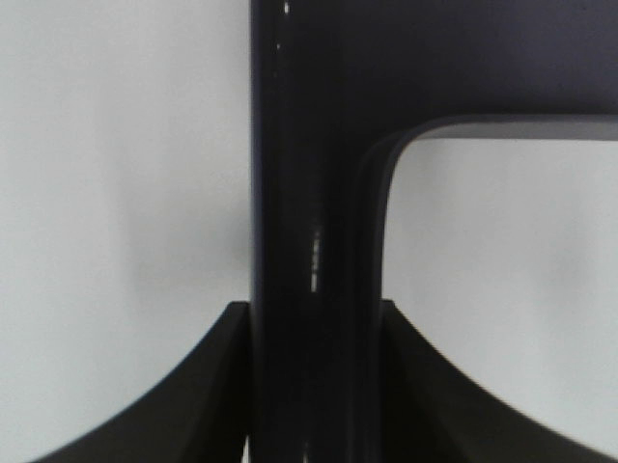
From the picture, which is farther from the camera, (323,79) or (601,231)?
(601,231)

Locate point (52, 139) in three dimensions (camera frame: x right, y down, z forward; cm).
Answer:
(-9.1, -2.5, 17.2)

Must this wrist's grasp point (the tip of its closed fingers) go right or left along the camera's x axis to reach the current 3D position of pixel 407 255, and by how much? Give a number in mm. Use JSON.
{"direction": "right", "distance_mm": 39}

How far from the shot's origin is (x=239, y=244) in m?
0.180

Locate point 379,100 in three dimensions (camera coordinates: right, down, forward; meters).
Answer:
(0.018, -0.027, 0.119)

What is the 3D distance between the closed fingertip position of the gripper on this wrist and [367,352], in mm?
17

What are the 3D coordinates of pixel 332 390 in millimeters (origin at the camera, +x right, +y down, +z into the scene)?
(6, 45, 120)

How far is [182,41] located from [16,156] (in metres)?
0.073

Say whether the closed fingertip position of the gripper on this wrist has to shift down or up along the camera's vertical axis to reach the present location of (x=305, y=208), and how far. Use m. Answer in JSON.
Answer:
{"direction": "up", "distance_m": 0.032}

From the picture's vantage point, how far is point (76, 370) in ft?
0.618

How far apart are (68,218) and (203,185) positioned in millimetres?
51

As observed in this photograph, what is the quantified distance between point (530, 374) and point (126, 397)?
0.161 metres

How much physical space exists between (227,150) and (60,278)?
0.080m

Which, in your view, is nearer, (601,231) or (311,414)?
(311,414)

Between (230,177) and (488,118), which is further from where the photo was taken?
(230,177)

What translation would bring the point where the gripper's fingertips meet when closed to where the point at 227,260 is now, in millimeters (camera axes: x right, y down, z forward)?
(-30, -12, 61)

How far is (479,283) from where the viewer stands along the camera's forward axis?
185mm

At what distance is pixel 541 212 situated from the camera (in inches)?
7.11

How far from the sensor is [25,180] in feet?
0.573

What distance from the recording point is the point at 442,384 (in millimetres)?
81

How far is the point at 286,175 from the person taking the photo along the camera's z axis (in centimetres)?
11.7

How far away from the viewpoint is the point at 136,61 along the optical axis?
16.8cm

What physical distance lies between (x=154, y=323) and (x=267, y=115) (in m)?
0.108

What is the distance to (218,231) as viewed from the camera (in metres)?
0.179

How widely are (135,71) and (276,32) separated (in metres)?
0.078
